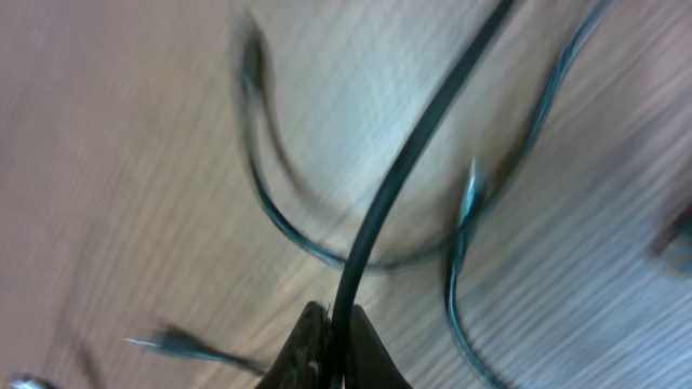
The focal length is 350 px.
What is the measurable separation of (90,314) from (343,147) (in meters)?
0.217

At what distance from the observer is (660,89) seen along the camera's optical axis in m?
0.128

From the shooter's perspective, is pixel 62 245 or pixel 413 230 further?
pixel 62 245

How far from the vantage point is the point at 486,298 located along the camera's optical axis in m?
0.159

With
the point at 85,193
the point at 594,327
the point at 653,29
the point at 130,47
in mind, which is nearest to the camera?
the point at 653,29

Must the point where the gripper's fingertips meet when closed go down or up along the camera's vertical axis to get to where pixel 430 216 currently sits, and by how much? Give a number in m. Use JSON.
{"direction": "up", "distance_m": 0.024}

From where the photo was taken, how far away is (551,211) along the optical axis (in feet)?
0.477

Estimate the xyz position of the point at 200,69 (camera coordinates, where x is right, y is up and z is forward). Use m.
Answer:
(-0.075, 0.065, 0.185)

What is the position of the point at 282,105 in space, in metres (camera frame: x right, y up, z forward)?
(-0.030, 0.043, 0.174)

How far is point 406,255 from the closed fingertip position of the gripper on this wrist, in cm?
7.8

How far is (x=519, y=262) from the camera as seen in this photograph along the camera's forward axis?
15.2 cm

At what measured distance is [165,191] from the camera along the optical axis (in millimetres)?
204

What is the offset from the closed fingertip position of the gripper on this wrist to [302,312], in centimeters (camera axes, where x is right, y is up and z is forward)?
(-2.2, -3.0, 9.4)

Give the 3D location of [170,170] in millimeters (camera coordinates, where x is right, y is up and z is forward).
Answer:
(-99, 13, 201)

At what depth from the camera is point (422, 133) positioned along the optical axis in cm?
15.6

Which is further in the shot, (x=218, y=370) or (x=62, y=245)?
(x=62, y=245)

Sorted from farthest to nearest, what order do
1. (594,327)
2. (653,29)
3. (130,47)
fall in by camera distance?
(130,47), (594,327), (653,29)

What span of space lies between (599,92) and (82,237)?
0.296 metres

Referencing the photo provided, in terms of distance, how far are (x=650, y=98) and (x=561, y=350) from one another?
0.109 m

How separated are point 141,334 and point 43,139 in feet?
0.468

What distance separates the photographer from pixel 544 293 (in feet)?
0.496

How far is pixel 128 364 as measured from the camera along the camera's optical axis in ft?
0.776

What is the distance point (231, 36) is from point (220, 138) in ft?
0.172

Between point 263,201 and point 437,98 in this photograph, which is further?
point 263,201

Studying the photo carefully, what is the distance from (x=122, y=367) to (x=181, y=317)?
2.82 inches

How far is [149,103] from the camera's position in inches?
7.78

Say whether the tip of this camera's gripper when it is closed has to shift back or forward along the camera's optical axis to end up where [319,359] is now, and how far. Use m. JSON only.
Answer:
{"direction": "back", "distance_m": 0.030}
